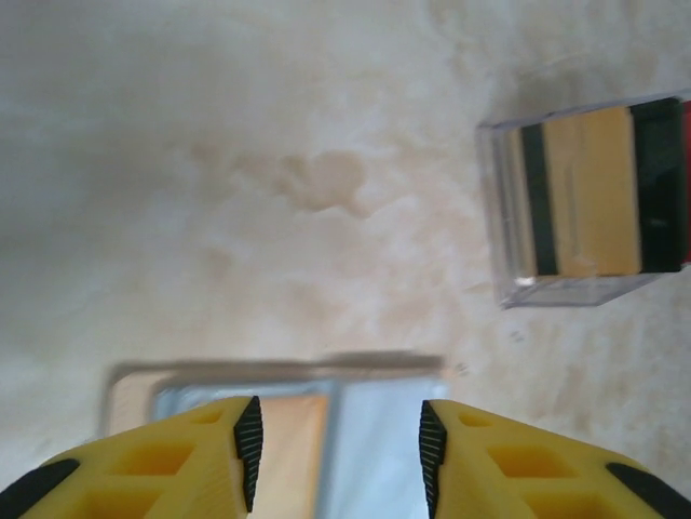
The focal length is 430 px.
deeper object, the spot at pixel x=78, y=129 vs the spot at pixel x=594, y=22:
The spot at pixel x=594, y=22.
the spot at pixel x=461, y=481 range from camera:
6.8 centimetres.
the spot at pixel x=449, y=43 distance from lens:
21.6 centimetres.
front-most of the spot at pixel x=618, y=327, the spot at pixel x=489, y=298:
The spot at pixel x=489, y=298.
